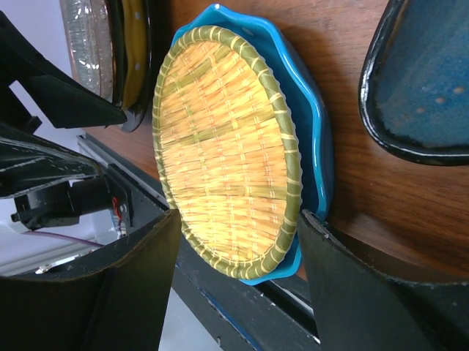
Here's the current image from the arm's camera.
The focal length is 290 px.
(1) How far do I shift left or right to line up with the woven plate at pixel (227, 153) in millimeters? Leave out the unit. Use signs: + is right.
Solution: -8
(2) From the tips of the fingers, how far forward along the approach axis is the woven plate at pixel (227, 153) in millimeters? Leave out the unit.
Solution: 68
